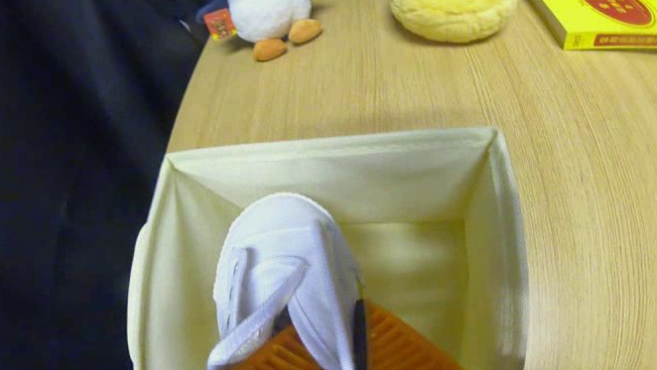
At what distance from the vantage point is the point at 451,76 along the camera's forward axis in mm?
343

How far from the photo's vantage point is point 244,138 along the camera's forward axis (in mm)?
388

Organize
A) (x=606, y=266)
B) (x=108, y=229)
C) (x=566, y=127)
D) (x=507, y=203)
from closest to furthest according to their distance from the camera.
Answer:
(x=507, y=203)
(x=606, y=266)
(x=566, y=127)
(x=108, y=229)

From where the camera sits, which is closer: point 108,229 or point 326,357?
point 326,357

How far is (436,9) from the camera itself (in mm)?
292

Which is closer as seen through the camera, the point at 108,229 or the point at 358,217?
the point at 358,217

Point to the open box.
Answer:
[494, 249]

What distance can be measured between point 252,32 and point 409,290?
1.306ft

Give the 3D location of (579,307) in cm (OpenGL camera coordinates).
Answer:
(22.4, -13.1, -21.0)

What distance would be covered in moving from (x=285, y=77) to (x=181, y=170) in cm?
26.1

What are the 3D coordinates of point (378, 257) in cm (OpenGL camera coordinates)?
(4.2, -7.0, -26.6)

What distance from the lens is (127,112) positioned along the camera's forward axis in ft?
2.188

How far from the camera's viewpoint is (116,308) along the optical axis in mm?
574

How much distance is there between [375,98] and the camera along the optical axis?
35.7 centimetres

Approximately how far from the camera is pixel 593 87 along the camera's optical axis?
28.6cm

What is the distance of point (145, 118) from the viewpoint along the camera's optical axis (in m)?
0.715

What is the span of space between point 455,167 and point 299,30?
0.341 meters

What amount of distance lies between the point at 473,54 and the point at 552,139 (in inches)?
6.21
